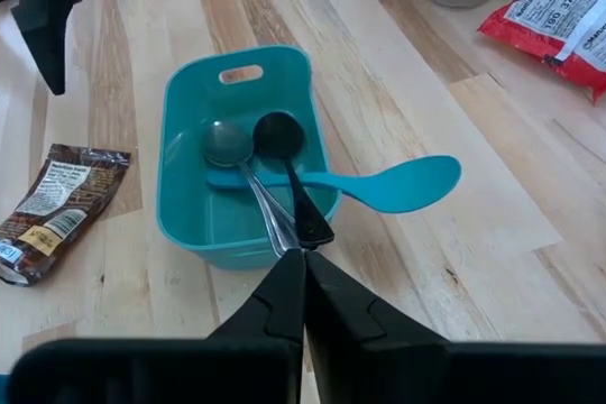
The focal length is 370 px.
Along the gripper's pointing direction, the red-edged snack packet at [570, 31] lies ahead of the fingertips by 20.5 cm.
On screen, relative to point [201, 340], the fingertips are higher.
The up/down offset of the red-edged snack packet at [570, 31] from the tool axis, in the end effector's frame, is 8.2 cm up.
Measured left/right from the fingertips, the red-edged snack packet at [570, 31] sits 21.4 cm to the right.
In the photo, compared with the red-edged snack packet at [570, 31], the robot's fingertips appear lower.
